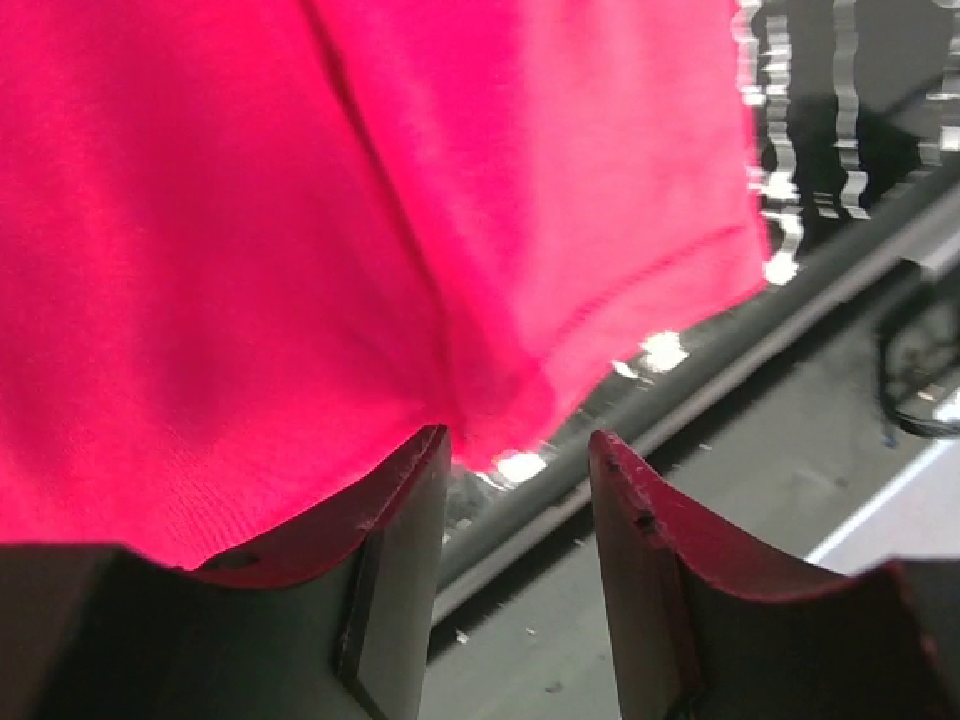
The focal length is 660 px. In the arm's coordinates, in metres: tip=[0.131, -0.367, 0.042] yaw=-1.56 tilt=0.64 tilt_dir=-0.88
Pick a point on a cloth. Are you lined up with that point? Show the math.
Cloth: pixel (320, 208)
Spot straight below the gripper: (499, 430)
Gap right in the picture ≈ -0.032 m
Gap up in the picture ≈ 0.053 m
Picture right, in the arm's axes = (cos(yaw), sin(yaw)) = (cos(-1.56), sin(-1.56)) = (0.011, -1.000)
Picture up, in the arm's axes = (-sin(yaw), cos(yaw)) = (1.000, 0.011)
Move = gap right × picture right + gap up × picture up = -0.032 × (0.011, -1.000) + 0.053 × (1.000, 0.011) = (0.053, 0.033) m
Goal = tip + move = (0.131, -0.367) + (0.053, 0.033) = (0.184, -0.334) m
Distance to move = √(0.053² + 0.033²) = 0.062 m
Lined up (within 0.02 m)? 0.062 ≥ 0.02, so no
